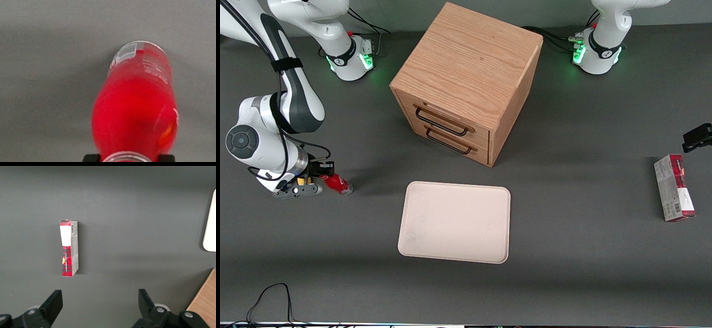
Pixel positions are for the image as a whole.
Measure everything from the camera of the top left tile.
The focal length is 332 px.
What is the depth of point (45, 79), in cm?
29.3
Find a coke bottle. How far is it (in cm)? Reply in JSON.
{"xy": [131, 137], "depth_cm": 14.9}
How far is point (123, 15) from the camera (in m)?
0.281
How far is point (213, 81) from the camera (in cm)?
29.8
